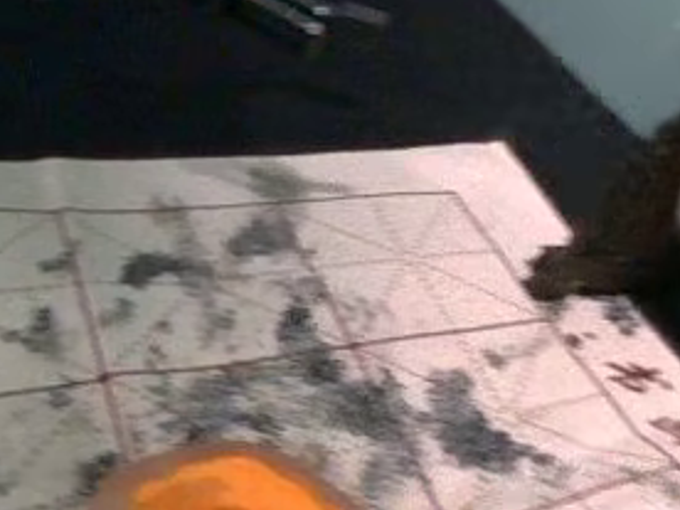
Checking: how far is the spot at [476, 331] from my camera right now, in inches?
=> 17 inches.
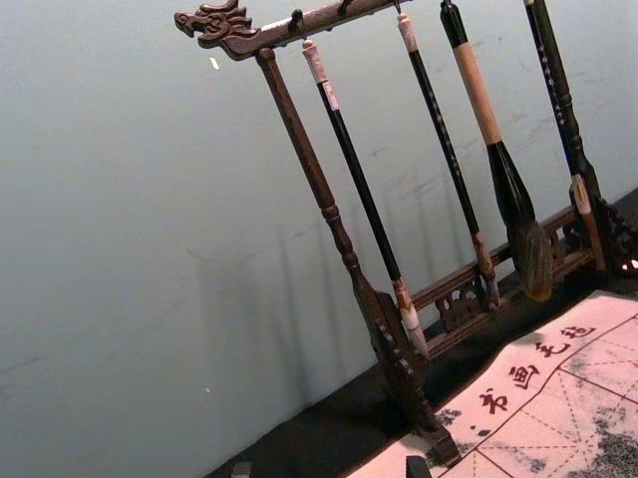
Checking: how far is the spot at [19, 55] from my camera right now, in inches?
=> 11 inches.
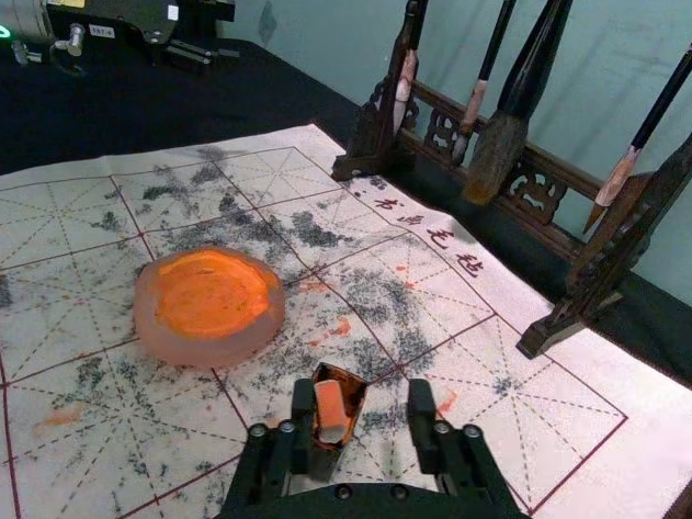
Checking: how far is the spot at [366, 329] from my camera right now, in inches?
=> 11 inches.
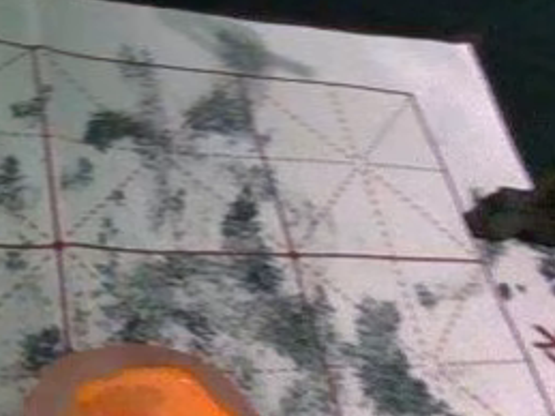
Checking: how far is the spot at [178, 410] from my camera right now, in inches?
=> 11 inches.
